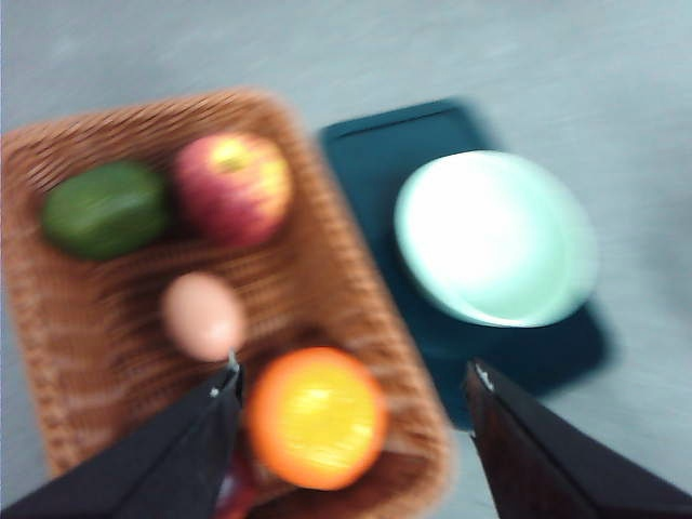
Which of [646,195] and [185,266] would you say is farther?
[646,195]

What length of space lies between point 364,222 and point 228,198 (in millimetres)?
134

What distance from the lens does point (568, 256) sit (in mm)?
380

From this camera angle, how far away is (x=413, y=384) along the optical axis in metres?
0.30

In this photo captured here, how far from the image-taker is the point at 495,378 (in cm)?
11.5

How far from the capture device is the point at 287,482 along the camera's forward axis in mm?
312

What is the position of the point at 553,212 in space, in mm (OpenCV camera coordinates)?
(155, -37, 395)

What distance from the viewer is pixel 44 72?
1.309 feet

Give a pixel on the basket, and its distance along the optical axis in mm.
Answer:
[357,292], 321 mm

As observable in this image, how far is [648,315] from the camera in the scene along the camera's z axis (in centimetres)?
43.8

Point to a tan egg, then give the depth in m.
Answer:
[201,315], 0.302 m

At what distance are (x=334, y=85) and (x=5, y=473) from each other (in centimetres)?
38.5

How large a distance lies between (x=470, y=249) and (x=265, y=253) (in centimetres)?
17.3

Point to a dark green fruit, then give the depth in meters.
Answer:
[104,209], 0.301 meters

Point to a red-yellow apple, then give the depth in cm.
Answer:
(233, 186), 30.5 cm

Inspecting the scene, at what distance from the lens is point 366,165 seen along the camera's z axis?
430 millimetres

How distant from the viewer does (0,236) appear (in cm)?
27.9

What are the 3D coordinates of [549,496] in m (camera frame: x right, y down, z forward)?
(0.032, 0.040, 0.083)

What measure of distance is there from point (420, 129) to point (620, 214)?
0.21 meters

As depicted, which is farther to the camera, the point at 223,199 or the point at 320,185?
the point at 320,185

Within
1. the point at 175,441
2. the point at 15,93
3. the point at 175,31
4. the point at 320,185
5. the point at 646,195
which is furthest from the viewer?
the point at 646,195
